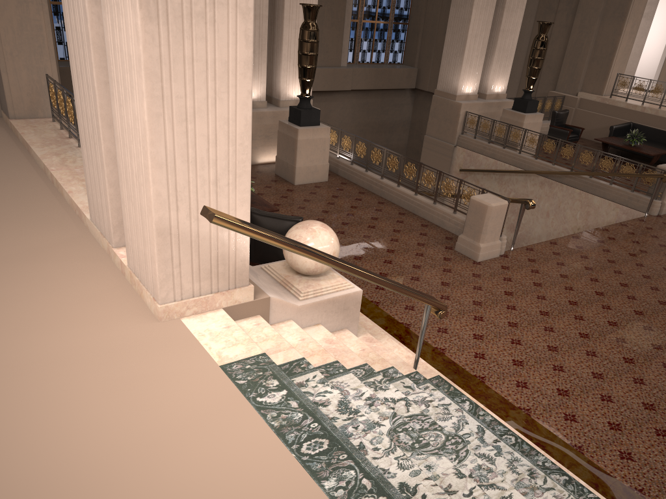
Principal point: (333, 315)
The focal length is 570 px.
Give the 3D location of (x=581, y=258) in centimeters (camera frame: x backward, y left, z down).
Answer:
(-829, -359, -82)

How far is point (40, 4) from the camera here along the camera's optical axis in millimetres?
7517

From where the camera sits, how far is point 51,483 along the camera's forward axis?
2734mm

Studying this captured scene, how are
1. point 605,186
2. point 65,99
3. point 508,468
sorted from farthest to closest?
1. point 605,186
2. point 65,99
3. point 508,468

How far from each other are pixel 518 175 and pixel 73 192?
964cm

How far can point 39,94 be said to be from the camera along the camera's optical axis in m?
7.98

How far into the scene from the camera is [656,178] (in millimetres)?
10376

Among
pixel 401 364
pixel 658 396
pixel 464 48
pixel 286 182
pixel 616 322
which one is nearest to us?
pixel 401 364

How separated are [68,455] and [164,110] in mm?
2019

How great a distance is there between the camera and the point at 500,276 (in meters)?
7.52

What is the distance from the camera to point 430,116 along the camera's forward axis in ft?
46.4

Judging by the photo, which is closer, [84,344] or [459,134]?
[84,344]

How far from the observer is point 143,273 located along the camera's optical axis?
4163mm

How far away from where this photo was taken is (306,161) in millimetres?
9957

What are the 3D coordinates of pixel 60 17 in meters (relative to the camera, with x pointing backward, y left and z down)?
(-14.48, 6.88, -7.52)

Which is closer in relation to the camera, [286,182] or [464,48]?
[286,182]

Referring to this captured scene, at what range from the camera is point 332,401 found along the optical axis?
3667mm

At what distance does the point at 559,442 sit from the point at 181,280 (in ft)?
10.9

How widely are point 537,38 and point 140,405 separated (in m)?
12.4

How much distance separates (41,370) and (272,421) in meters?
1.46

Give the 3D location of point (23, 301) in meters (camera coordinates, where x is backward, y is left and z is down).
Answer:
(-4.12, 2.23, -0.10)

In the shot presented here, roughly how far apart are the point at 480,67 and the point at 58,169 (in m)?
10.5

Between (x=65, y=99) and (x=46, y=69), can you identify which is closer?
(x=65, y=99)
